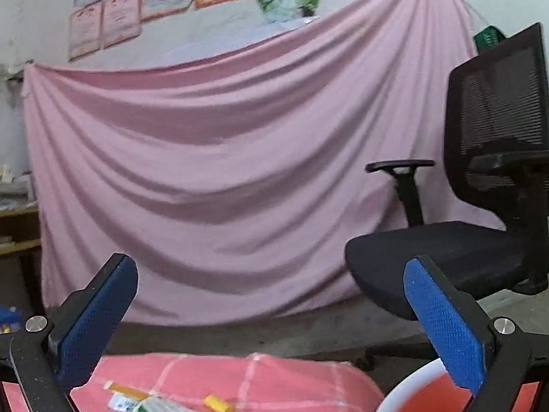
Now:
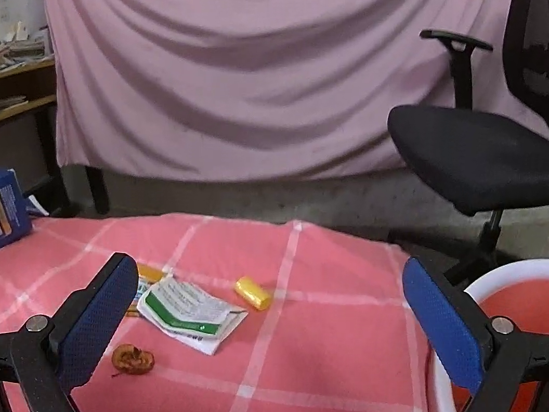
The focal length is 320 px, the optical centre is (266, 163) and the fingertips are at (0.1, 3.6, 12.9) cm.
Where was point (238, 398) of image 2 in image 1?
out of view
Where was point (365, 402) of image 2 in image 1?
out of view
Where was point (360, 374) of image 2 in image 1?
out of view
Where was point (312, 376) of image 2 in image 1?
out of view
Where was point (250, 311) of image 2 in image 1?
out of view
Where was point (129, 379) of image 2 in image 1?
out of view
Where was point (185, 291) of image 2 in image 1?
[167, 405]
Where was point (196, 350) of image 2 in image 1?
out of view
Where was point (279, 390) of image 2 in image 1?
out of view
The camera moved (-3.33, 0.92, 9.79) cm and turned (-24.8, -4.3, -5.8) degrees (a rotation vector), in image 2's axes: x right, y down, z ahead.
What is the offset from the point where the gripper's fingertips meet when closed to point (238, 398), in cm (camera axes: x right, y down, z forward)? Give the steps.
Match in image 1: out of view, so can't triangulate
Depth: about 14.5 cm
Right of the camera: about -1.6 cm
Down from the camera: about 13.3 cm
From the fingertips = (right, down, depth) - fingertips = (-1.6, 13.3, 14.5) - (0.1, 3.6, 12.9) = (-1.7, 9.7, 1.6) cm
Would the fingertips close on that exact spot? no
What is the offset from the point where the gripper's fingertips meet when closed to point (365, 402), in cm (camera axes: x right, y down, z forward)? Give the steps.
Match in image 1: out of view, so can't triangulate
Depth: about 13.7 cm
Right of the camera: about 5.6 cm
Down from the camera: about 13.5 cm
From the fingertips = (right, down, depth) - fingertips = (5.6, 13.5, 13.7) - (0.1, 3.6, 12.9) = (5.5, 9.9, 0.8) cm
Would the fingertips close on that exact spot? no
